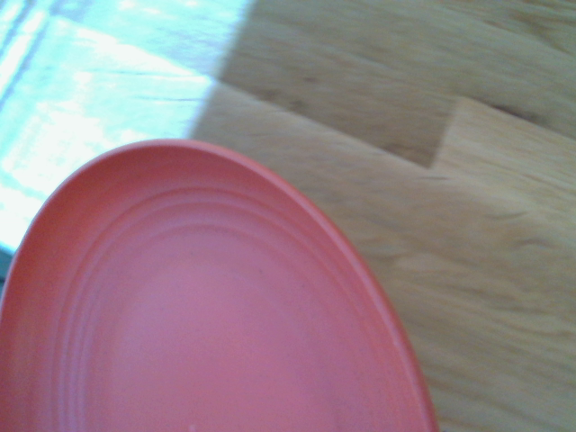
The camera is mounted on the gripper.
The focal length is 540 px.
Tell me the distance from the viewpoint to the point at (291, 159).
Answer:
around 30.3 centimeters
Say how far the point at (69, 115) is from the point at (65, 137).
Answer:
around 1.3 centimeters
Guess how far the point at (347, 218) is from the lens.
Answer:
around 29.3 centimeters
How far off is the point at (69, 115) from whoever took this picture?
Answer:
around 31.9 centimeters
How far does the point at (81, 152) lie from the point of view of this shot?
Answer:
around 31.3 centimeters
